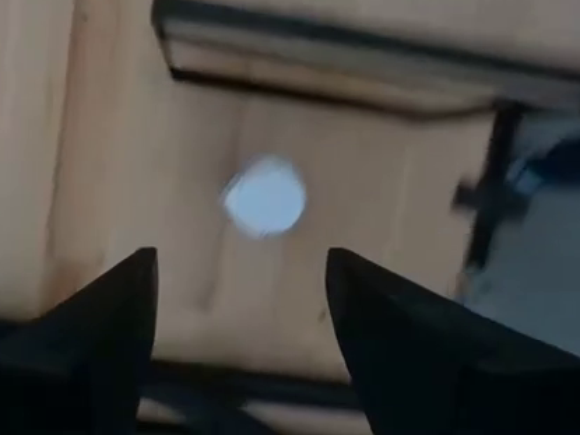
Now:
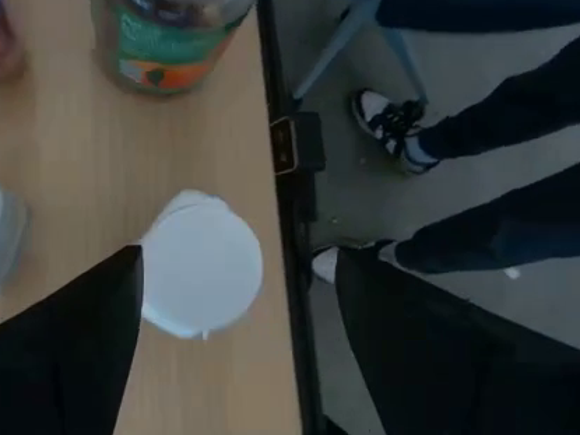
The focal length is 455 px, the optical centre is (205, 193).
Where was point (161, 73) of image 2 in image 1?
out of view
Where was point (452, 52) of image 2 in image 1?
out of view
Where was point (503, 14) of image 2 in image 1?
out of view
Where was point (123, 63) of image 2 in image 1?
out of view
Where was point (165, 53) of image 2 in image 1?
out of view
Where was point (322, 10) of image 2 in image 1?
out of view
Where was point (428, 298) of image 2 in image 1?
on the gripper
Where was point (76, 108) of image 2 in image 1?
out of view
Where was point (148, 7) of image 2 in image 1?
out of view
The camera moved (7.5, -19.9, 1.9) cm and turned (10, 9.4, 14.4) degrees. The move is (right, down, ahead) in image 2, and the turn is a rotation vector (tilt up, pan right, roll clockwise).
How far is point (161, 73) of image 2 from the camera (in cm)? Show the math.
In image 1: out of view, so can't triangulate
Estimated depth ≈ 18.7 cm
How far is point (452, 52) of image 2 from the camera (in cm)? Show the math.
In image 1: out of view, so can't triangulate
Estimated depth ≈ 132.6 cm
